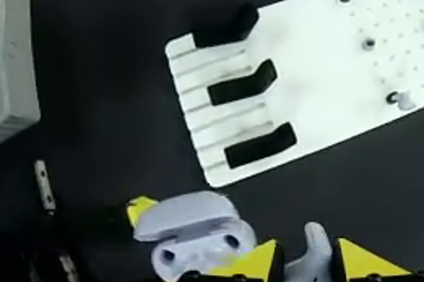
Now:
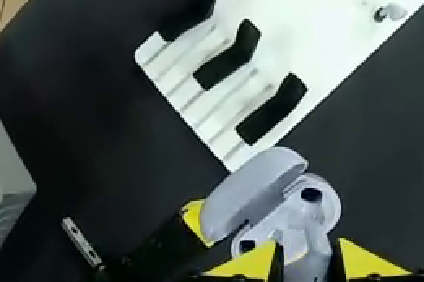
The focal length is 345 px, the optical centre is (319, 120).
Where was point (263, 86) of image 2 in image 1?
[264, 121]
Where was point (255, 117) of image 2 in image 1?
[245, 146]
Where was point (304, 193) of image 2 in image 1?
[227, 237]
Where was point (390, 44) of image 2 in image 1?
[390, 127]
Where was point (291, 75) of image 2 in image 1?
[288, 124]
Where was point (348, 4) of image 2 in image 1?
[368, 77]
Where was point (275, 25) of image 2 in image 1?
[295, 71]
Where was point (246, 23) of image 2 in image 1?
[268, 62]
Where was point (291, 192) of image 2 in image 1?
[216, 232]
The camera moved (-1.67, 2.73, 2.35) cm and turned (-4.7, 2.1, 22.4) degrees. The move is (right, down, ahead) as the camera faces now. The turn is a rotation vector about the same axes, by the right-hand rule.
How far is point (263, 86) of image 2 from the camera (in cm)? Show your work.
Same point in image 1: (264, 121)
Lens distortion: small
Corrected for the turn = (264, 121) rotated by (4.7, -2.1, -22.4) degrees = (250, 117)
Parallax in y = 117 - 86 = 31 px
Pixels from centre = 117 - 120 = -3 px
Depth = (focal length * move down - pixels from centre * move ahead) / parallax = (345 * 2.73 - (-3) * 2.35) / 31 = (941.85 - (-7.05)) / 31 = 948.9 / 31 = 30.6 cm
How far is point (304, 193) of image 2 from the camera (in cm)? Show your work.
Same point in image 1: (227, 237)
Lens distortion: too large to triangulate
Estimated depth ≈ 12.1 cm
